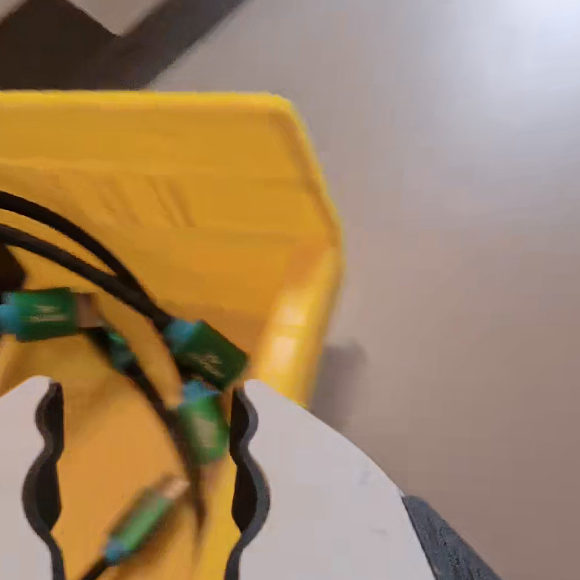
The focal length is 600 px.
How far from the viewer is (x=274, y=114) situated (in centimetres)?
18.3

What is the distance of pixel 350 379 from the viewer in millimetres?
247

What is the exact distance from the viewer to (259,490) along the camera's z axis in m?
0.091

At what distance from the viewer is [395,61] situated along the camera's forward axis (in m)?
0.331
